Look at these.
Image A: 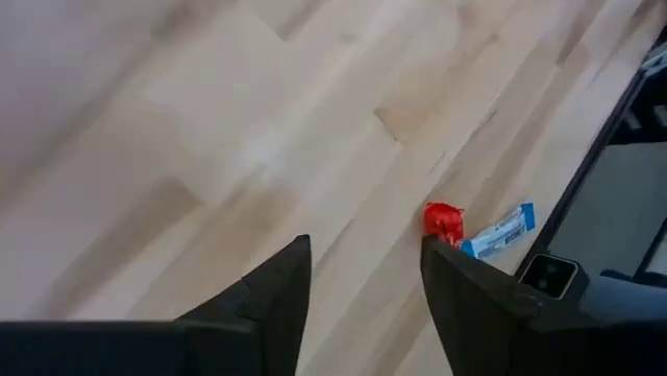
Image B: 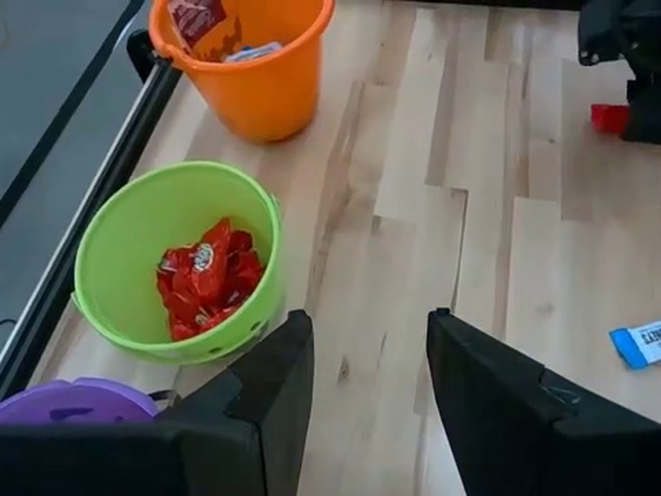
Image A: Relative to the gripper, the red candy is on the right.
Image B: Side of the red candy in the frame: left.
